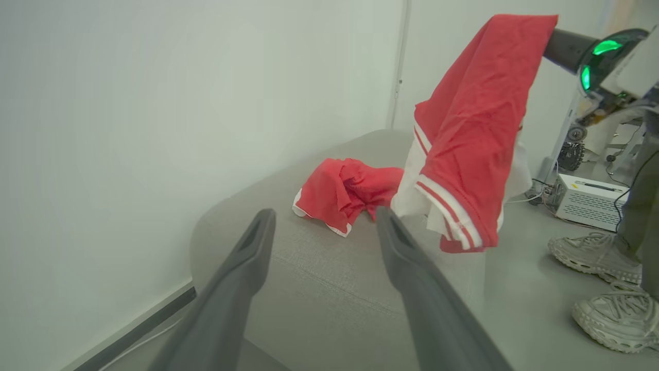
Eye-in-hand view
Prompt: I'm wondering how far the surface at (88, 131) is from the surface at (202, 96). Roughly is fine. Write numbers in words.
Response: Twenty-five centimetres.

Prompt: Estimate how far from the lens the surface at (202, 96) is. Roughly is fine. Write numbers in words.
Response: Sixty-one centimetres.

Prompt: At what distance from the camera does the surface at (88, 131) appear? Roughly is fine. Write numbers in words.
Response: Forty-four centimetres.

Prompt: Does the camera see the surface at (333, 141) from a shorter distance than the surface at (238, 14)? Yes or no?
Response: No.

